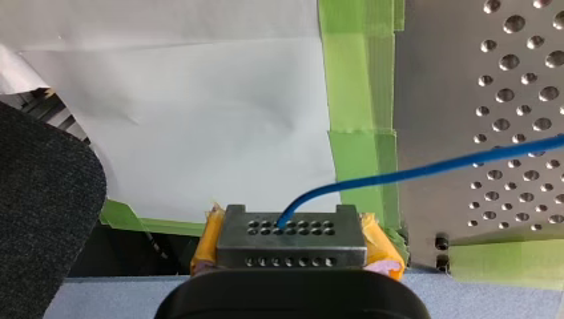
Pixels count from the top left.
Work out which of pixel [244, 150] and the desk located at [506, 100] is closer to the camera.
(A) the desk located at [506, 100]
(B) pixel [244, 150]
(A)
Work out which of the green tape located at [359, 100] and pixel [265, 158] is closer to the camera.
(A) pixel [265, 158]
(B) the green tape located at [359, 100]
(B)
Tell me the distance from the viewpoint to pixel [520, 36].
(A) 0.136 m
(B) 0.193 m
(B)
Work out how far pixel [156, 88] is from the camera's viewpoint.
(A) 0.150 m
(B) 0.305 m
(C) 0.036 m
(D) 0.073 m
(B)
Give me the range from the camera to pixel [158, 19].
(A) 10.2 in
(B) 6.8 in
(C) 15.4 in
(A)
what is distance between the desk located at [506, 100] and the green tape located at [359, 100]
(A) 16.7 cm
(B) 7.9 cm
(B)
